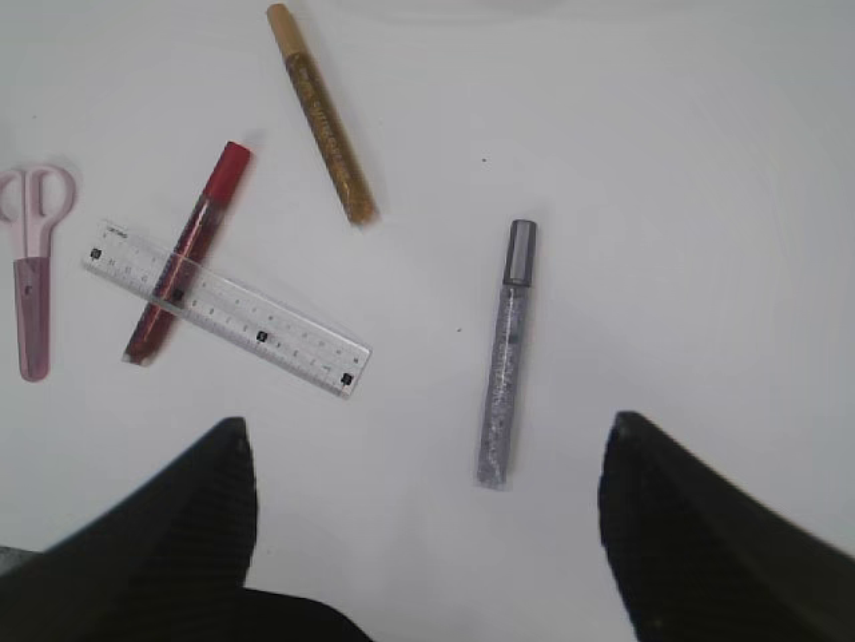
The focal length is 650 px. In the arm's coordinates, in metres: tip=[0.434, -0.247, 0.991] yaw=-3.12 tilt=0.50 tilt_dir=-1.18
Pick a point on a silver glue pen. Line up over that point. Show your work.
Silver glue pen: pixel (505, 355)
Going straight down, the gripper lands at: (496, 362)
Offset right in the picture ≈ 0.004 m
Offset up in the picture ≈ 0.003 m
Picture right, in the arm's axes = (cos(yaw), sin(yaw)) = (cos(-3.12), sin(-3.12)) = (-1.000, -0.022)
Picture up, in the arm's axes = (-sin(yaw), cos(yaw)) = (0.022, -1.000)
Move = offset right · picture right + offset up · picture up = 0.004 · (-1.000, -0.022) + 0.003 · (0.022, -1.000) = (-0.004, -0.003) m
New position = tip + move = (0.434, -0.247) + (-0.004, -0.003) = (0.430, -0.250) m
Distance to move = √((-0.004)² + (-0.003)²) = 0.005 m
Lined up to begin with (within 0.02 m)? 0.005 < 0.02, so yes
